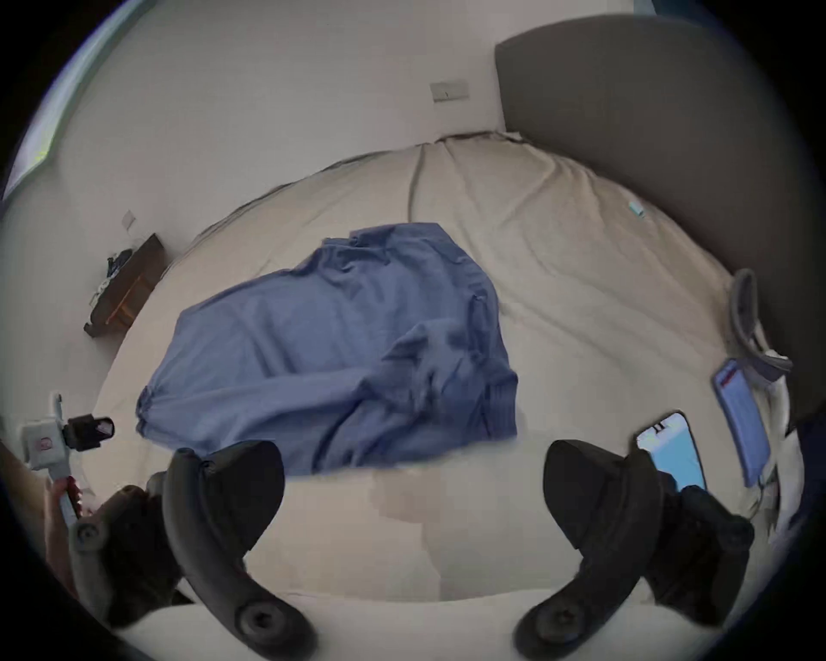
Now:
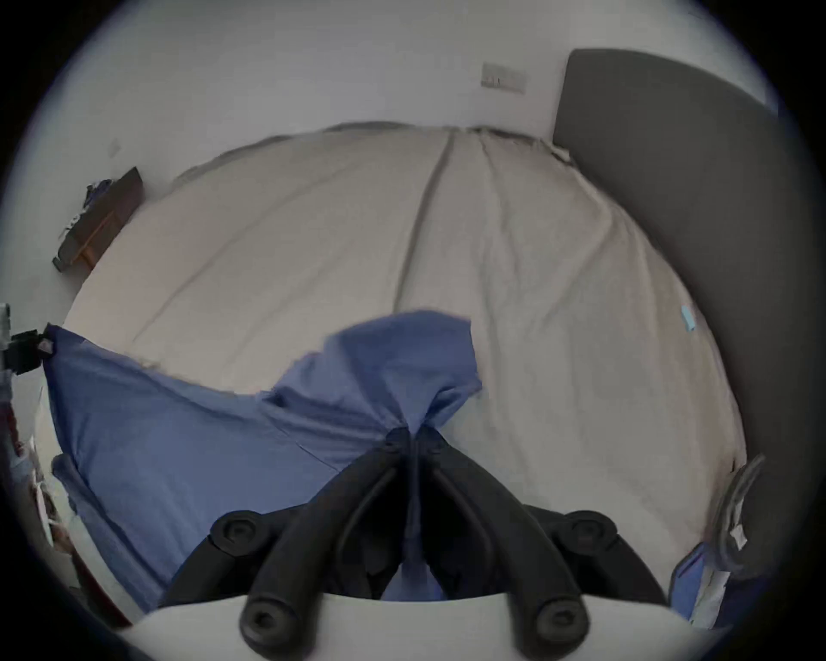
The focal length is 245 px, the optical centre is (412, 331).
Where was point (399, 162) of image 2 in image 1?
[388, 176]
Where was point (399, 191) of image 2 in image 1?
[394, 191]
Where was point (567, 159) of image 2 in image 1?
[519, 139]
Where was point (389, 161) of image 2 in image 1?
[381, 177]
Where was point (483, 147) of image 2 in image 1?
[447, 149]
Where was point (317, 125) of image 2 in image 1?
[313, 169]
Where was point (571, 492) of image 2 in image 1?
[549, 297]
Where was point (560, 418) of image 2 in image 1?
[524, 263]
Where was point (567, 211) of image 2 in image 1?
[516, 171]
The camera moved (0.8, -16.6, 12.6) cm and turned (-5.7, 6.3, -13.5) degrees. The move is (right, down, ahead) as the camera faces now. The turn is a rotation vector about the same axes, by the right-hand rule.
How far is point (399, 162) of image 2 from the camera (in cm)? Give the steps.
Same point in image 1: (388, 176)
Lens distortion: too large to triangulate
Estimated depth: about 47.0 cm
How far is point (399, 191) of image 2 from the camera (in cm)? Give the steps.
Same point in image 1: (394, 191)
Lens distortion: too large to triangulate
Estimated depth: about 38.3 cm
